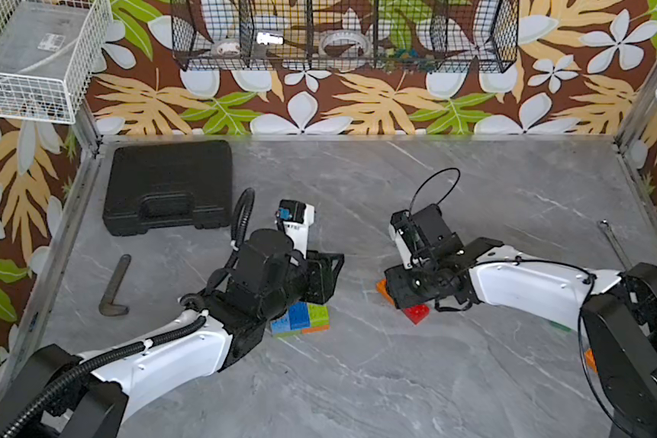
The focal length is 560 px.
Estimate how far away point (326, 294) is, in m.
0.79
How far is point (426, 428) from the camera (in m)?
0.85
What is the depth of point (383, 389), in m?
0.89
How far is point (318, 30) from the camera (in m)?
1.01
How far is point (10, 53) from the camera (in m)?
0.86
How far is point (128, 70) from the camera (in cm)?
113.2
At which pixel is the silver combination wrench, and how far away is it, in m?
(603, 223), 1.091 m
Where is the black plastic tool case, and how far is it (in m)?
(145, 188), 1.055 m
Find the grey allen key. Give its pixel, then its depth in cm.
(107, 305), 97.3 cm
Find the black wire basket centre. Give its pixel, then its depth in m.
(418, 9), 0.986 m
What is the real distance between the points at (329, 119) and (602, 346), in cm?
83.4
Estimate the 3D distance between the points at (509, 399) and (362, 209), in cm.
43.4
